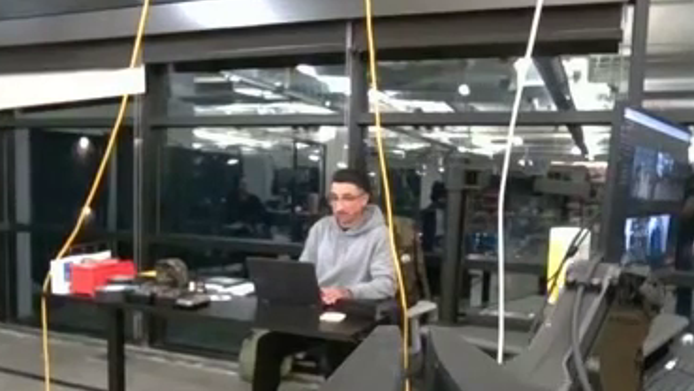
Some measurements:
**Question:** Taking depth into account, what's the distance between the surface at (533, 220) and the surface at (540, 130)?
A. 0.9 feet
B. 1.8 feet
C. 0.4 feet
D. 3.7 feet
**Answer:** B

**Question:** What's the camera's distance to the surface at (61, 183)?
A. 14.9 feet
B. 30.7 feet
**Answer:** A

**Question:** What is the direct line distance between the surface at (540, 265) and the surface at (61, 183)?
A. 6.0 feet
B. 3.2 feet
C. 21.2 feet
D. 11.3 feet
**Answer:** D

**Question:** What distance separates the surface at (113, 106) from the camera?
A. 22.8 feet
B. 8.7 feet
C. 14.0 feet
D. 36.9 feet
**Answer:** C

